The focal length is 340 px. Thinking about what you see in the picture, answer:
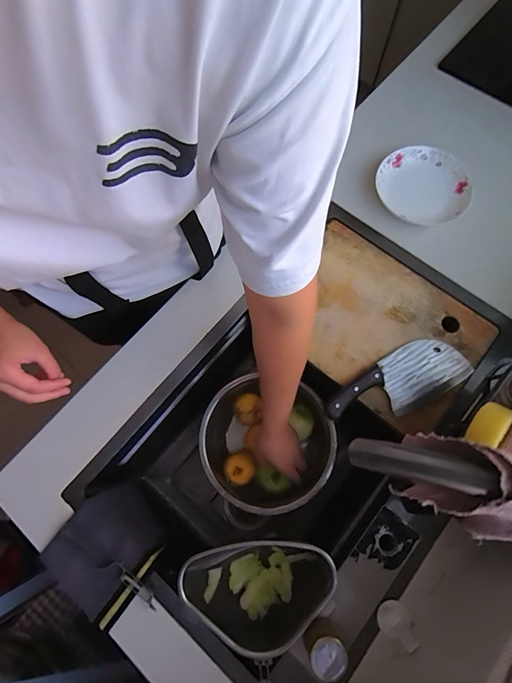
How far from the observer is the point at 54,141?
0.203m

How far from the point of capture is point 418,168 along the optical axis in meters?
0.664

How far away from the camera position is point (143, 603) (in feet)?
1.503

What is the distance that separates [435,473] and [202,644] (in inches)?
17.20

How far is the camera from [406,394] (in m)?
0.536

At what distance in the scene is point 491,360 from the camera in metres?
0.568

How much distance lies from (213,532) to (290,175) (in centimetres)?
66.9

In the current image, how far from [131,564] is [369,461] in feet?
1.342

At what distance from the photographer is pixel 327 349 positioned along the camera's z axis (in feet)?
1.853

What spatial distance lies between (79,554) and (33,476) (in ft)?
0.440

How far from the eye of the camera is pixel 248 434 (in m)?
0.669

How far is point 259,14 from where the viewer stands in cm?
15.1

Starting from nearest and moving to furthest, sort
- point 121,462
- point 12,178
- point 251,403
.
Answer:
point 12,178 → point 121,462 → point 251,403

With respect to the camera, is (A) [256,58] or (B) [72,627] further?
(B) [72,627]

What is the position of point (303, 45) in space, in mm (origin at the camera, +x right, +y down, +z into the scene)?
(24, -146, 166)

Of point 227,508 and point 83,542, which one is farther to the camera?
point 227,508

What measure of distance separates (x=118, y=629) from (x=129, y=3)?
24.85 inches

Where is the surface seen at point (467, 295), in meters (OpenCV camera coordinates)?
(0.369, -0.081, 0.589)

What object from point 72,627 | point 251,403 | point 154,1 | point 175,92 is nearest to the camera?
point 154,1

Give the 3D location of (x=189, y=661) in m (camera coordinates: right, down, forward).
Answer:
(-0.087, 0.421, 0.445)

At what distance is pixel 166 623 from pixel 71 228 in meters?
0.508

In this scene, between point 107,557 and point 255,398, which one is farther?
point 255,398

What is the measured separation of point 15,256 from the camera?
0.298 metres
